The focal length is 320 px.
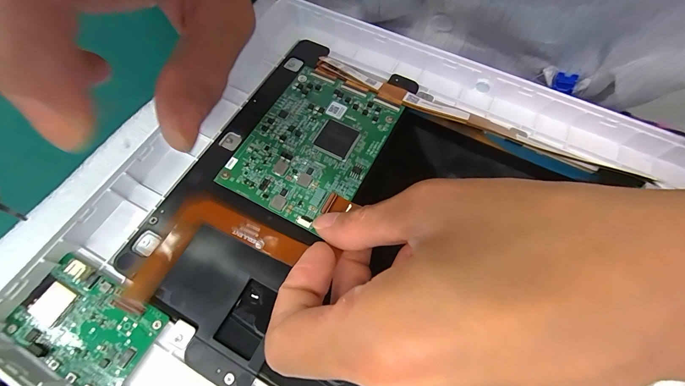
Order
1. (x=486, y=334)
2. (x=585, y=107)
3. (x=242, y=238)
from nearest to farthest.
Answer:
(x=486, y=334)
(x=242, y=238)
(x=585, y=107)

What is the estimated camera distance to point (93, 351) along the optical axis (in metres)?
0.141

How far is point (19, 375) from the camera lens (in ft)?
0.425

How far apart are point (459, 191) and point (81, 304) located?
0.565 ft

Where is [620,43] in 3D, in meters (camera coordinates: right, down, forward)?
(0.187, -0.100, 0.217)

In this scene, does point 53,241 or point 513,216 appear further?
point 53,241

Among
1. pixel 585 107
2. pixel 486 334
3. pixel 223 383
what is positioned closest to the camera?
pixel 486 334

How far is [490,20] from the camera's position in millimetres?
226

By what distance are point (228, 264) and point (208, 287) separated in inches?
0.52

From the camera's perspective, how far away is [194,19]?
4.47 inches

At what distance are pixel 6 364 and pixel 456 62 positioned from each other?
0.880 feet

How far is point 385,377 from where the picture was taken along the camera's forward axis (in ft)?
0.256

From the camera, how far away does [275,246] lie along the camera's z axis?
0.159 metres

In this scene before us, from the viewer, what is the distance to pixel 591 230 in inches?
3.25

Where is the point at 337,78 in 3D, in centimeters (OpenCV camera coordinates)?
(-0.3, -7.2, 20.2)

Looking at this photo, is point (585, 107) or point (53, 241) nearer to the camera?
point (53, 241)

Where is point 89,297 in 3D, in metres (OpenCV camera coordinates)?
(-0.117, 0.049, 0.150)

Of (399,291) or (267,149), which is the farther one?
(267,149)

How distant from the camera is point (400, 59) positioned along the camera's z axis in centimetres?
22.1

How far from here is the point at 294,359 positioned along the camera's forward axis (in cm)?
9.7

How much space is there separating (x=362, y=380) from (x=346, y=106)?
149 mm

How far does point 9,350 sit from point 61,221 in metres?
0.068
